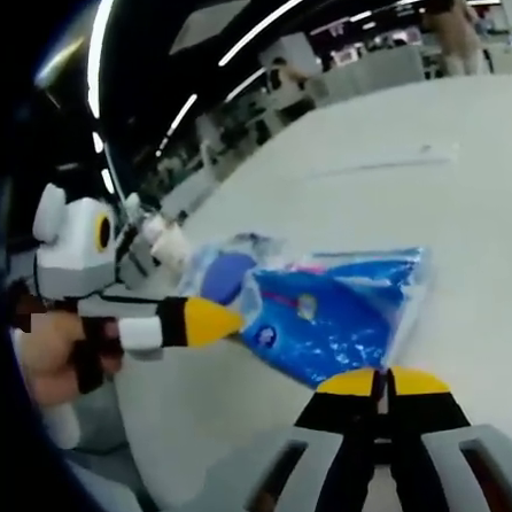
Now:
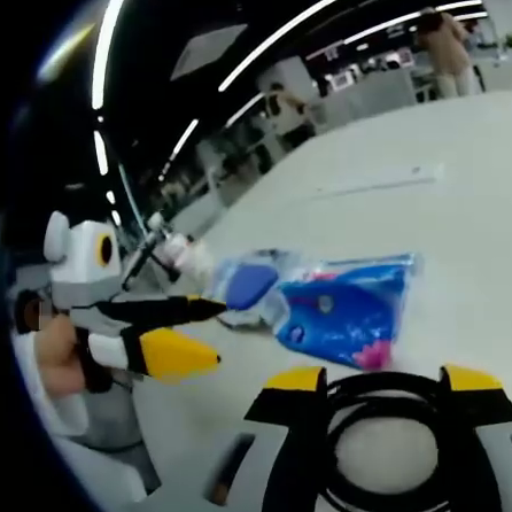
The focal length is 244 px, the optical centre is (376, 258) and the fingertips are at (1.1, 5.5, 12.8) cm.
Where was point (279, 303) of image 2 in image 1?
[251, 294]
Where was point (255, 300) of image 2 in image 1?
[233, 294]
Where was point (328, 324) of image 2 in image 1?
[307, 329]
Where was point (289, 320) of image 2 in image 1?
[260, 318]
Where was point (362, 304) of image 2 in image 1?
[350, 309]
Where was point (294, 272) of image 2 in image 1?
[274, 261]
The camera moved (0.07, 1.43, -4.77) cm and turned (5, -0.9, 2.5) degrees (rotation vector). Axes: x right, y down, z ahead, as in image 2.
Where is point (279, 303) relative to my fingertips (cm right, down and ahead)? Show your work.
In image 1: (251, 294)
Lens distortion: significant, but it mostly cancels in the depth
With the camera's turn undone = (251, 294) rotated by (-5, 0.9, -2.5) degrees = (256, 321)
Shift in x = 256 − 279 = -23 px
Pixels from centre = 256 − 376 = -120 px
Depth = (focal length × move right − pixels from centre × move ahead) / shift = (244 × 0.07 − (-120) × (-4.77)) / (-23) = (17.08 − 572.4) / (-23) = -555.32 / (-23) = 24.1 cm
Right of the camera ≈ -10.3 cm
Down from the camera ≈ 4.8 cm
Offset = (right, down, depth) − fingertips = (-10.3, 4.8, 24.1) − (1.1, 5.5, 12.8) = (-11.4, -0.7, 11.3) cm
Between the fingers? no
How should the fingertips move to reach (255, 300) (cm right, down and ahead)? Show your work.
In image 1: (233, 294)
Lens distortion: too large to triangulate
Estimated depth ≈ 27.5 cm
Right of the camera ≈ -15.2 cm
Down from the camera ≈ 5.2 cm
Offset = (right, down, depth) − fingertips = (-15.2, 5.2, 27.5) − (1.1, 5.5, 12.8) = (-16.3, -0.3, 14.7) cm
Between the fingers? no
